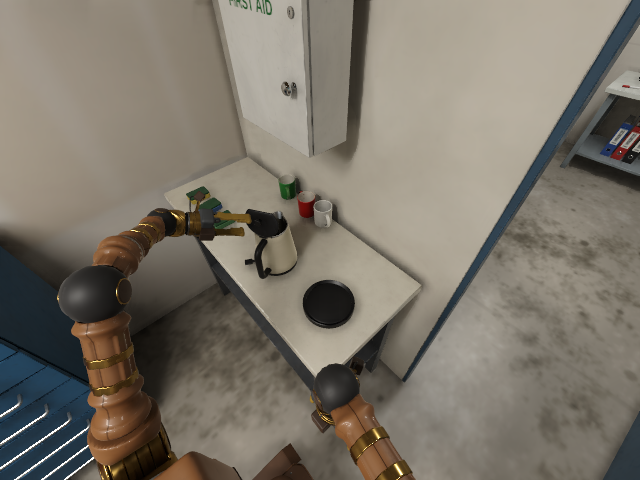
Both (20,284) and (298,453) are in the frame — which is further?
(298,453)

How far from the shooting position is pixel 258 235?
38.76 inches

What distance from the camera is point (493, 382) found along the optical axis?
65.87 inches

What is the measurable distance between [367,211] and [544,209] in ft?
7.96

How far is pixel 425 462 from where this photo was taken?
143.1cm

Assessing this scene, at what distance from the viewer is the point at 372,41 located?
751 millimetres

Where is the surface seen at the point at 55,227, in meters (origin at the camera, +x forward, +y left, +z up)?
(1.271, 1.161, 0.055)

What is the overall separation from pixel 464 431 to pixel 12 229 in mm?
2284

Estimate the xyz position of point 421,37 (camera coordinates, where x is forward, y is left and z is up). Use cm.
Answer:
(65.6, -23.0, 45.9)

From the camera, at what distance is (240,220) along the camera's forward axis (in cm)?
81.5

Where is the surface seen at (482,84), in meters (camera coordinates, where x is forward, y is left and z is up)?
(0.612, -0.343, 0.329)

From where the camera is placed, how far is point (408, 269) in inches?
44.00

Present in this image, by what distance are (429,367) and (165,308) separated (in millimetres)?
1748

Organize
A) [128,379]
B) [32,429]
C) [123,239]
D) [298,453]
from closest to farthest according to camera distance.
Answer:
[128,379] → [123,239] → [32,429] → [298,453]

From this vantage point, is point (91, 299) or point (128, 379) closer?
point (91, 299)

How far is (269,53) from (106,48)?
779mm

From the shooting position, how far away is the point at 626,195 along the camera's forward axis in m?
2.77

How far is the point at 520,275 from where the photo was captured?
2.17 m

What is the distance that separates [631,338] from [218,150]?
2.77m

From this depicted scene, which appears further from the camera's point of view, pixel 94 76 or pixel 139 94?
pixel 139 94

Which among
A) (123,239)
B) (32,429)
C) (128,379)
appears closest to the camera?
(128,379)

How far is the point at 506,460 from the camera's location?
1.43 m

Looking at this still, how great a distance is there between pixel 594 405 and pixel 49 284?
2.89m
